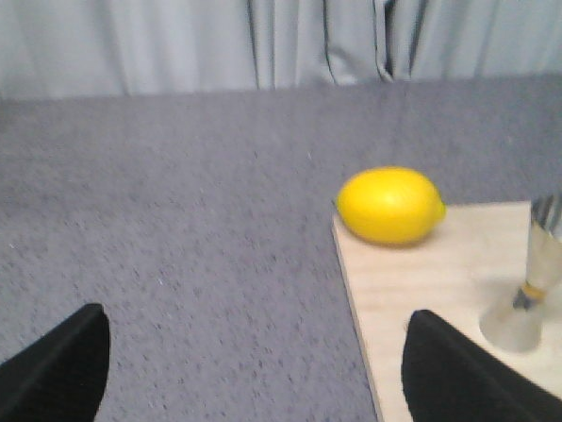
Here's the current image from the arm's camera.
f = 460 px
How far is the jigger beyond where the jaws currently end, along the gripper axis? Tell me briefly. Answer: 181 mm more.
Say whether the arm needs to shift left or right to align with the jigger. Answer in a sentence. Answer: That's right.
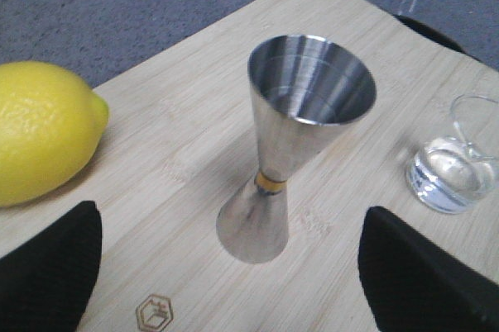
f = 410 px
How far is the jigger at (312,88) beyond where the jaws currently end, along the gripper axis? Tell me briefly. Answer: 59 mm more.
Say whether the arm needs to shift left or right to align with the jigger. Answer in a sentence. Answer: That's right.
